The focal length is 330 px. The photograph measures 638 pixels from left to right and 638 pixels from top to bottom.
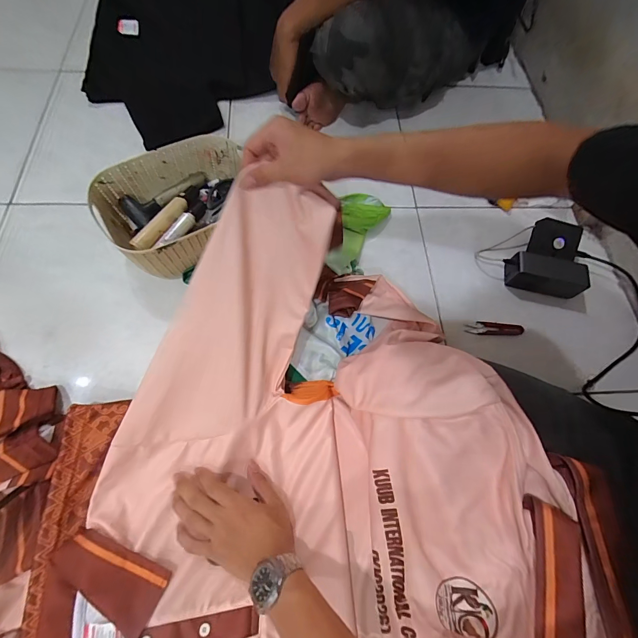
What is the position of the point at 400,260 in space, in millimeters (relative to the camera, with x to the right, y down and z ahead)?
(157, -114, 643)

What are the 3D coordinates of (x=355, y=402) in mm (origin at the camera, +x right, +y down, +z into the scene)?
(49, 114, 453)

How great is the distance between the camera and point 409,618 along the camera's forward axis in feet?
1.35

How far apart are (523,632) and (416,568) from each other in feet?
0.37

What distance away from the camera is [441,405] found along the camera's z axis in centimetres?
40.0

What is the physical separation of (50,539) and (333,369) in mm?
419

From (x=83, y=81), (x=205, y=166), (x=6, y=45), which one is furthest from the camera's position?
(x=6, y=45)

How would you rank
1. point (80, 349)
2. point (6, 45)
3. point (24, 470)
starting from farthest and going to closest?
1. point (6, 45)
2. point (80, 349)
3. point (24, 470)

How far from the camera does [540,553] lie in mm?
335

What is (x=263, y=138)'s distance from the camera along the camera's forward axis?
0.38 m

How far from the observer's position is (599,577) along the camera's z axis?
0.32 m

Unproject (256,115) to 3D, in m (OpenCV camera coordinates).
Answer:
(-0.155, -0.506, 0.825)

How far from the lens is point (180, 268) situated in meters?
0.56

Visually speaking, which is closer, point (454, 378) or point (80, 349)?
point (454, 378)

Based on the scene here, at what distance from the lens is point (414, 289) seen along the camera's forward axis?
2.026 ft

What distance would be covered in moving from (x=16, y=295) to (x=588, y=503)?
84.7 cm

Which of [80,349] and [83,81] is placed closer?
[80,349]

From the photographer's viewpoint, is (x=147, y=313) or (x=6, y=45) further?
(x=6, y=45)

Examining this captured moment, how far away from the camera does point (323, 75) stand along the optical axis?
2.195 feet

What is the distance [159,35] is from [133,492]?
40.60 inches

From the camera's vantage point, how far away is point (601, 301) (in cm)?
66.9

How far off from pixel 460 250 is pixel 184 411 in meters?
0.57

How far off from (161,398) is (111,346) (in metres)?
0.17
